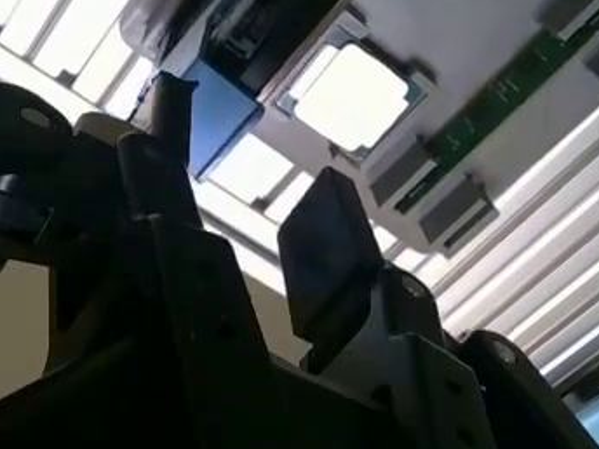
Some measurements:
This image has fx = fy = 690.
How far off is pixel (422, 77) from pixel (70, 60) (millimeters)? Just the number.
168
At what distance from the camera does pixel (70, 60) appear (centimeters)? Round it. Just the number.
32
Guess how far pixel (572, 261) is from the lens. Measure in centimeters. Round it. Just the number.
41
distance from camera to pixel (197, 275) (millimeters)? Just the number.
88
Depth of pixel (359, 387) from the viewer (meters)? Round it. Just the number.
0.11
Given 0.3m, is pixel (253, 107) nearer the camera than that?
yes
